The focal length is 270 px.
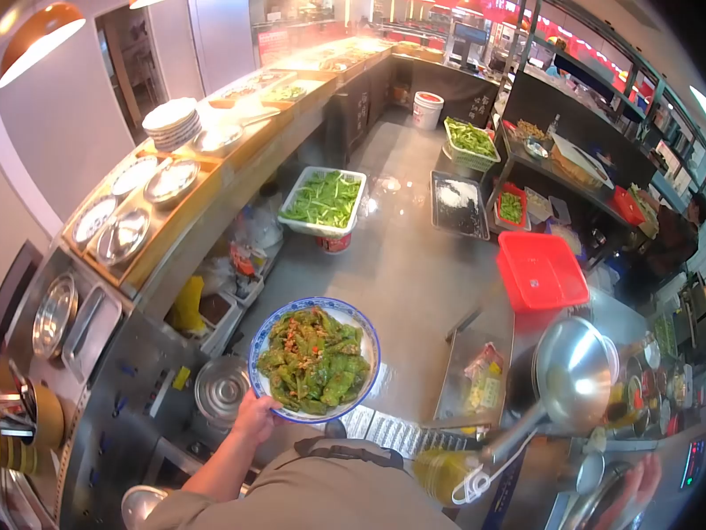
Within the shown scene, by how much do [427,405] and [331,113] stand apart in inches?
68.38

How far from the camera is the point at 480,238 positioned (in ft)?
5.37

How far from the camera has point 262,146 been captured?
1.03 metres

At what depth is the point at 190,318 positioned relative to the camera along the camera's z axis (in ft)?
3.68

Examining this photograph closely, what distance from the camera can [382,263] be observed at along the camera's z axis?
1.81 m

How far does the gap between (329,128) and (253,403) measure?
158.5cm

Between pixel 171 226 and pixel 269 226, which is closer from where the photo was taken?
pixel 171 226

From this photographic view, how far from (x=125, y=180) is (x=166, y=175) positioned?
0.33 metres

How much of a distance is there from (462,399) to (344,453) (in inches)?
39.70

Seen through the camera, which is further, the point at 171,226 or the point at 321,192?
the point at 321,192

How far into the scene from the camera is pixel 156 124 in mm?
817

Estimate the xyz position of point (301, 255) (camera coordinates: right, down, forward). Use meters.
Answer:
(-0.341, -0.066, 1.783)

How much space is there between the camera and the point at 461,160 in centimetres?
170.8

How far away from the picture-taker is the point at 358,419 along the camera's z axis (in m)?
1.23

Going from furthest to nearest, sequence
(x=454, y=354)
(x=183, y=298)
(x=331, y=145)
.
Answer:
(x=331, y=145) > (x=454, y=354) > (x=183, y=298)

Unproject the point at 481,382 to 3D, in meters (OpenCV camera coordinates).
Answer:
(0.618, 0.546, 1.106)

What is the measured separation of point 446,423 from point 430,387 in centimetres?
26.7

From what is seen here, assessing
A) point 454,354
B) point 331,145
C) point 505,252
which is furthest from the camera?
point 331,145

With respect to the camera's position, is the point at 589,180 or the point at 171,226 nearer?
the point at 171,226

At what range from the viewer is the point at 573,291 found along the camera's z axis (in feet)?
2.32

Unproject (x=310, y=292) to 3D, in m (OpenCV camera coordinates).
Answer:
(-0.258, 0.167, 1.634)

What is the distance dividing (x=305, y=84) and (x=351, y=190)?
0.71m

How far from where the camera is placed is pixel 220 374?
1055 millimetres
